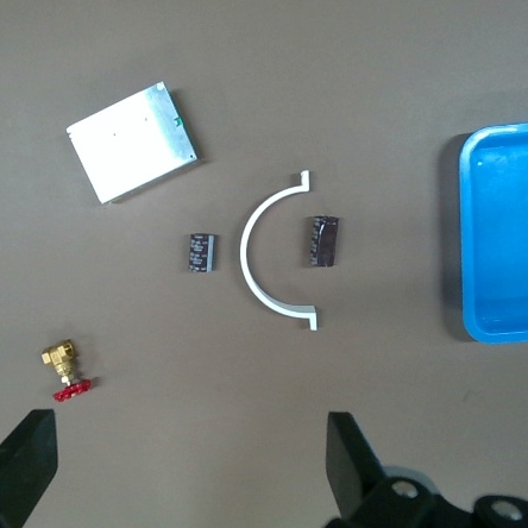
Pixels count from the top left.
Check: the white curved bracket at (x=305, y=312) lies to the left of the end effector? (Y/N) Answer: N
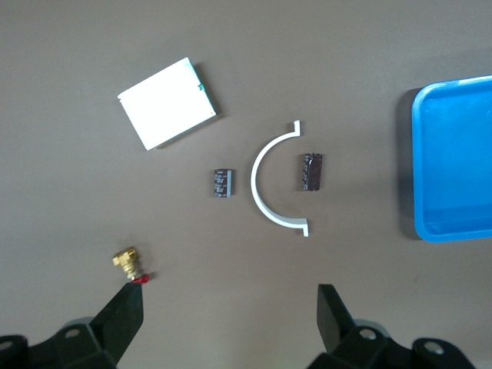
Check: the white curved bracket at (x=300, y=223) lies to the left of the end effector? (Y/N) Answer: N
